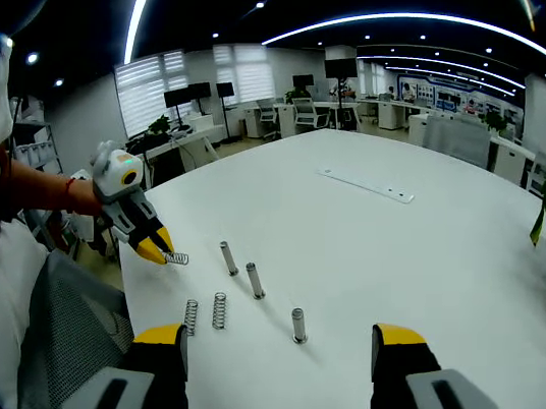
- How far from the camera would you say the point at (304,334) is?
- Somewhere near 7.9in.
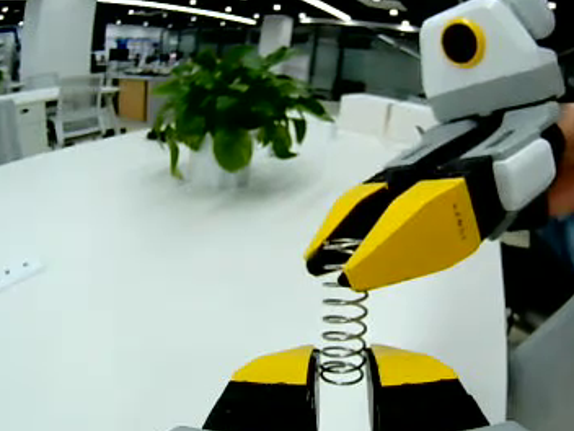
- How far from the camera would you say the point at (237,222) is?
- Somewhere near 23.7in.
